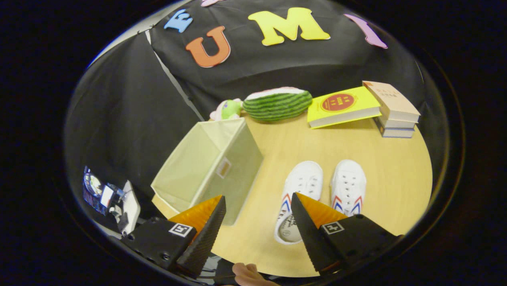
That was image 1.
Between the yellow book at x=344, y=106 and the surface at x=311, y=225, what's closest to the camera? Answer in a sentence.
The surface at x=311, y=225 is closest.
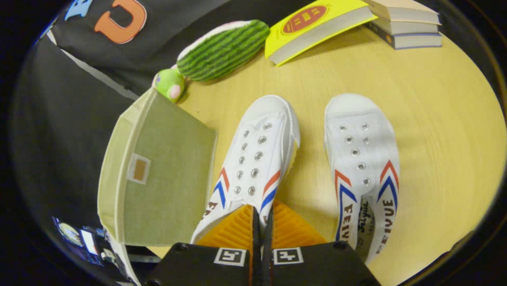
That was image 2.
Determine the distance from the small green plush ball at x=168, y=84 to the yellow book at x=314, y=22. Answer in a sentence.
I get 47.7 cm.
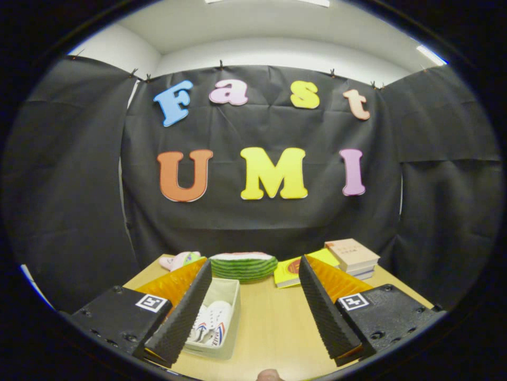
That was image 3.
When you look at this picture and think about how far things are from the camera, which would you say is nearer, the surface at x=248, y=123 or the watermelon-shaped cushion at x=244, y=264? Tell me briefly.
The watermelon-shaped cushion at x=244, y=264, by the look of it.
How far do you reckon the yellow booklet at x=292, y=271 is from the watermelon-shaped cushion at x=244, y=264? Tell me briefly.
20.9 cm or so.
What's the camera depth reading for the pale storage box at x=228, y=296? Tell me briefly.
Close to 38.0 cm.
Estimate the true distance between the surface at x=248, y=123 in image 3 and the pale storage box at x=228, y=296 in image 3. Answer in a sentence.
I get 88.2 cm.
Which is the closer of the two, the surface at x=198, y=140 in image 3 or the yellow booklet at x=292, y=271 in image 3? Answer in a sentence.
Pretty sure it's the yellow booklet at x=292, y=271 in image 3.
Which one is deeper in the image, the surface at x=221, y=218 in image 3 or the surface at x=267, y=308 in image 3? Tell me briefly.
the surface at x=221, y=218 in image 3
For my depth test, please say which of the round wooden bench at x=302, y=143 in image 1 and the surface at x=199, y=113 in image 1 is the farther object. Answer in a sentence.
That's the surface at x=199, y=113 in image 1.
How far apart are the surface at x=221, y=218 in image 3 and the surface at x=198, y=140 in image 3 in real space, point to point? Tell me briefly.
Estimated: 48.5 cm.
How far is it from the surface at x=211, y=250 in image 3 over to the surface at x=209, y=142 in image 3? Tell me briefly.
roughly 65.4 cm
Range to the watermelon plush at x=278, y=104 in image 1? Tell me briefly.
Estimated at 44.2 cm.
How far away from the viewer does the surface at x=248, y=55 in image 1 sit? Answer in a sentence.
That's 53.0 cm.
